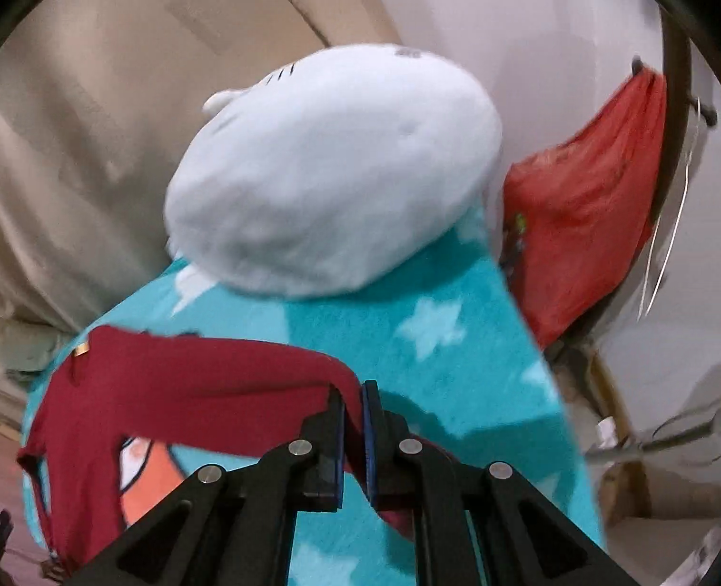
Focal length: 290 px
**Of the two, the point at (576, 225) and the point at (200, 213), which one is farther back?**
point at (576, 225)

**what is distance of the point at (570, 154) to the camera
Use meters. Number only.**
0.29

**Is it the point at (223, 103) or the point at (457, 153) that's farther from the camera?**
point at (223, 103)

